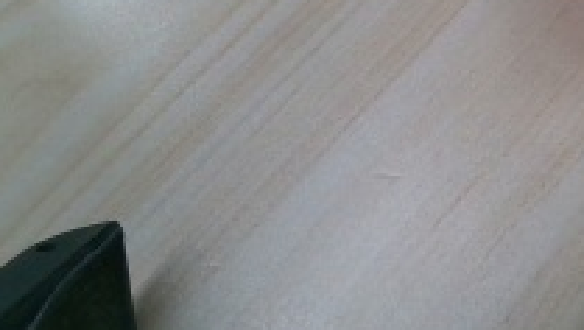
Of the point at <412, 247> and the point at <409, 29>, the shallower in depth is the point at <412, 247>.
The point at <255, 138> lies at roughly 119 mm from the camera.
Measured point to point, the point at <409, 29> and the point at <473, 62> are 16 mm apart.
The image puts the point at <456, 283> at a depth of 100 mm.
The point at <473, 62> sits 123 mm from the camera.
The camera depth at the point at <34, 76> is 131 mm.
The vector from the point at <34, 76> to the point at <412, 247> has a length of 84 mm.
